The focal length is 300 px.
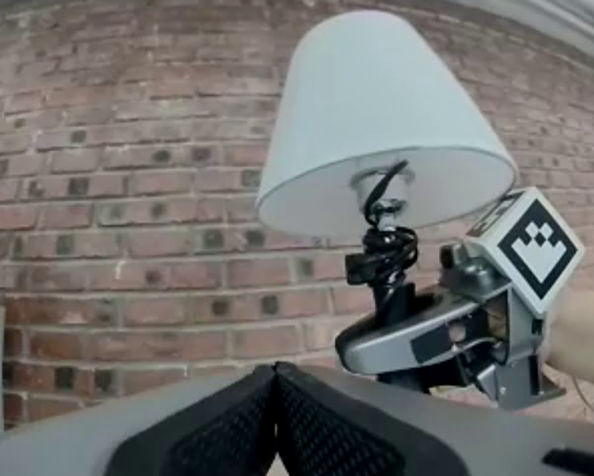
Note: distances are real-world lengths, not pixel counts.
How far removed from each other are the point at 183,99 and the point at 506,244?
63.1 centimetres

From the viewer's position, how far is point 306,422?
0.292ft

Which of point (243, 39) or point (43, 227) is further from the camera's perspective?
point (243, 39)

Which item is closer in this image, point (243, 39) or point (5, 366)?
point (5, 366)

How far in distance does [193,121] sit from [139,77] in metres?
0.191

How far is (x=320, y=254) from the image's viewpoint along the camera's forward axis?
1.814 feet

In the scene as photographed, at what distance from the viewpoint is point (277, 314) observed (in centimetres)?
50.9

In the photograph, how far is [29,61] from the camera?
534 mm

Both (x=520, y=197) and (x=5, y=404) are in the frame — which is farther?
(x=5, y=404)

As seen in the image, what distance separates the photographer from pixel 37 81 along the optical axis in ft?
1.722

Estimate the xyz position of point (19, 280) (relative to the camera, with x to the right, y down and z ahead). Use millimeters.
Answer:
(-501, 86, 421)

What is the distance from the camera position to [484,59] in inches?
33.58

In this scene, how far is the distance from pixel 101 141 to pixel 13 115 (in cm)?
26.9

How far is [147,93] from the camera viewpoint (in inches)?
22.53

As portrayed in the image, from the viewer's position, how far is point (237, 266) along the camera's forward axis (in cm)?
51.7

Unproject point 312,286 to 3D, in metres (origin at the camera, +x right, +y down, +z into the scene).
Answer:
(0.027, 0.085, 0.535)

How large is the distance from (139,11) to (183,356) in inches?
34.63

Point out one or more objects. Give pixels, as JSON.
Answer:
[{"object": "lamp", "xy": [386, 125]}]
